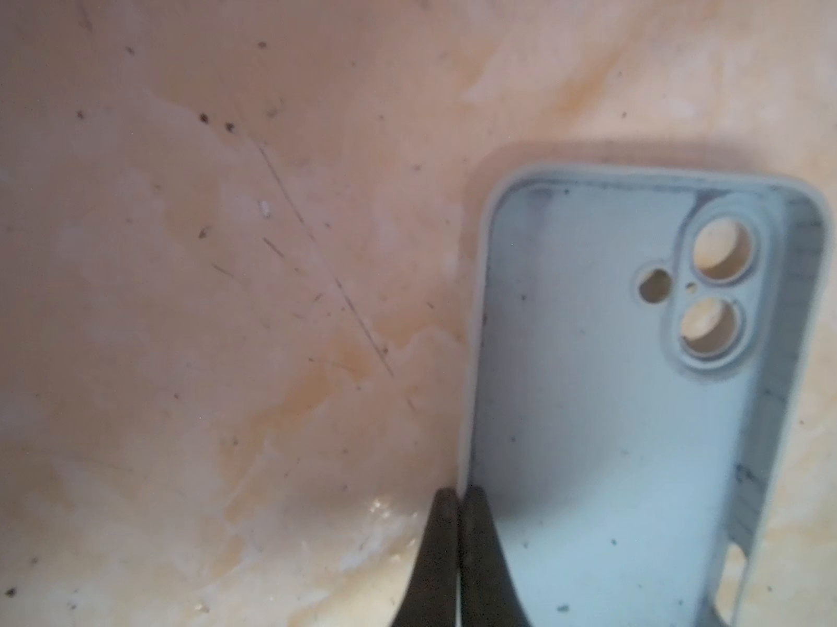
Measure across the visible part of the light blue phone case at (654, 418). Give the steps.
Real size: about 8.5 cm
Edges: (471, 376), (779, 447)
Apparent size = sqrt((779 - 471)^2 + (447 - 376)^2) = 316 px
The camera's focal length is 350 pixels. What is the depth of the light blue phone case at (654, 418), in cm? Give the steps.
Depth = focal length * real size / apparent size = 350 * 8.5 / 316 = 9.4 cm
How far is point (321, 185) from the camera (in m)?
0.08
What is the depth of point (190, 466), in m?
0.09
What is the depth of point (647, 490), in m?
0.10
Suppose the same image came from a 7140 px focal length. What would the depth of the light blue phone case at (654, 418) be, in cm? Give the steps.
Depth = focal length * real size / apparent size = 7140 * 8.5 / 316 = 192.1 cm
